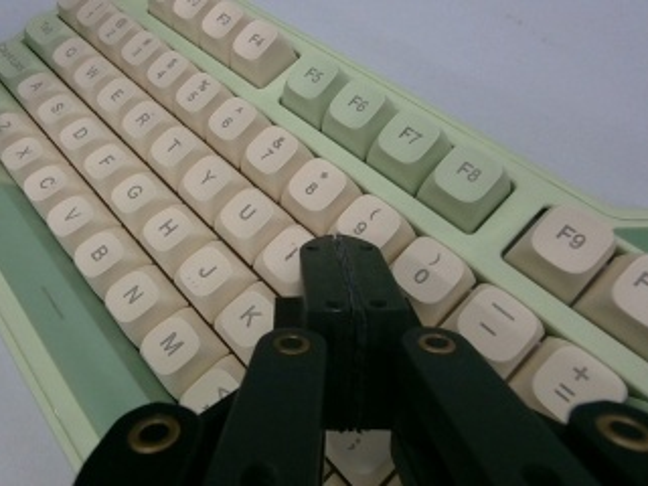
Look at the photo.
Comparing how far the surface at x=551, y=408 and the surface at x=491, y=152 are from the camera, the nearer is the surface at x=551, y=408.
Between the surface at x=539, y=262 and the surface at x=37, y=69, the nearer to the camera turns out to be the surface at x=539, y=262.
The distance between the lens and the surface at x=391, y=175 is 13 cm.
